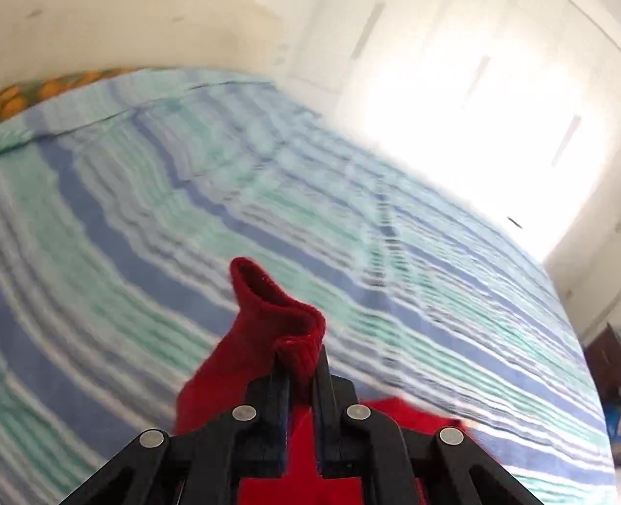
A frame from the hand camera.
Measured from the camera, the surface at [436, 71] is 158.0 cm away.
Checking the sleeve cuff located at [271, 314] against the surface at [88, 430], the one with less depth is the sleeve cuff located at [271, 314].
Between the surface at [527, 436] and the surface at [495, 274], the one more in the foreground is the surface at [527, 436].
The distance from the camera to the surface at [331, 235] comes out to 58.1 cm.
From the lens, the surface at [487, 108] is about 156.8 cm away.
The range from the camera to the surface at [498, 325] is 60.3 cm.
